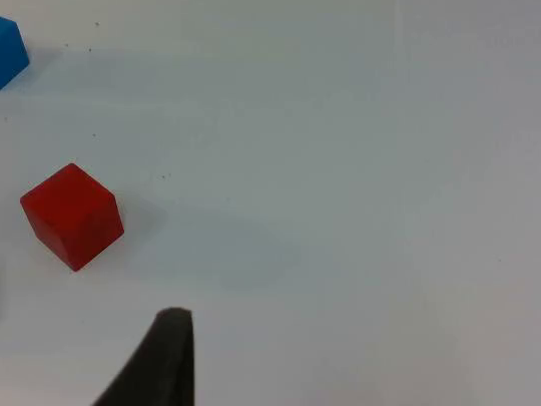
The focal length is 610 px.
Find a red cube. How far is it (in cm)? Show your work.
Position in the image: (72, 213)
Edge pixels: (46, 180), (102, 249)
Span in pixels = √((102 − 46)² + (249 − 180)²) = 89 px
True span ≈ 6.6 cm
Depth = focal length × true span ÷ span in pixels = 610 × 6.6 ÷ 89 = 45.2 cm
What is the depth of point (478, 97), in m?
0.557
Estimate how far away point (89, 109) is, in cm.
56.7
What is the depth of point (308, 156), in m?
0.518
